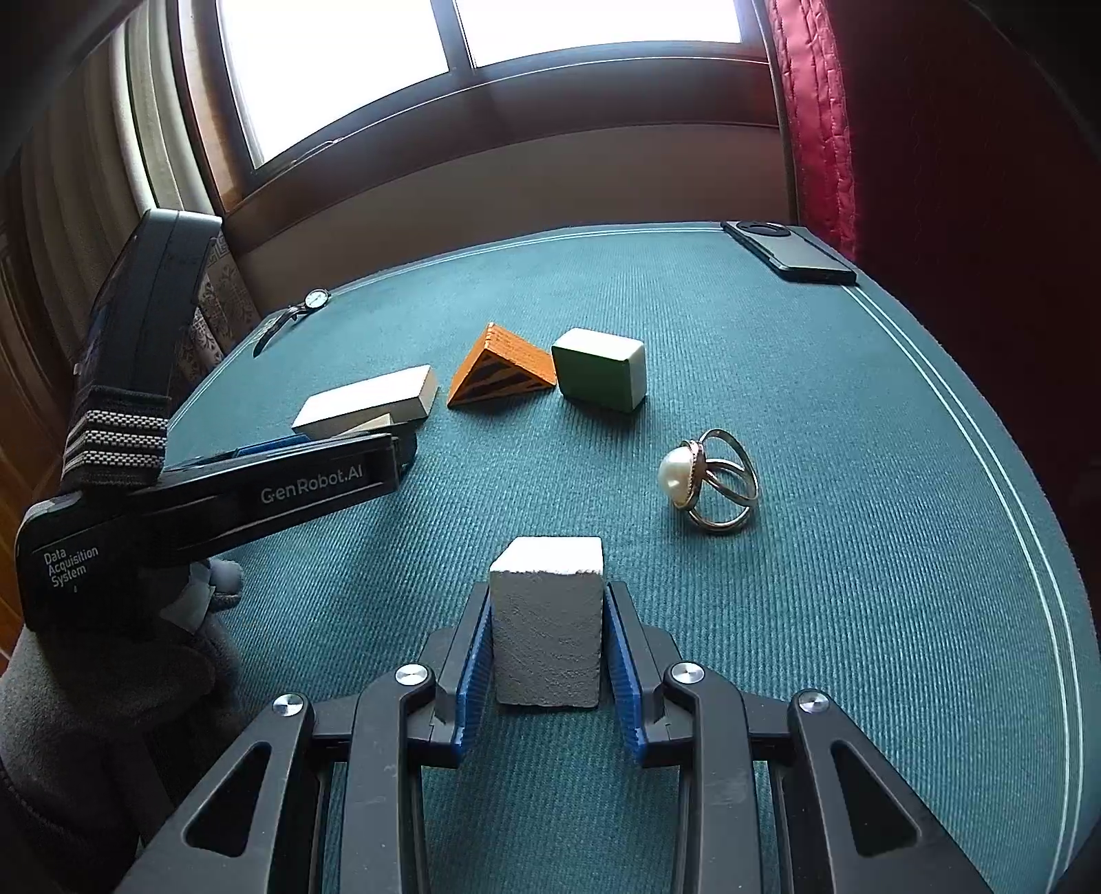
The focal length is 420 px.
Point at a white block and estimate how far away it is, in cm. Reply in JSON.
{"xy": [407, 393], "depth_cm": 21.1}
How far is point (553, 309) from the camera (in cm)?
28.0
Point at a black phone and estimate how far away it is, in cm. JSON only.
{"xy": [797, 258], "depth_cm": 27.8}
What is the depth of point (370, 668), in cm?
12.9
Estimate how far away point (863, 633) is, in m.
0.103
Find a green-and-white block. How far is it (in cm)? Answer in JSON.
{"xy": [598, 367], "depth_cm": 18.1}
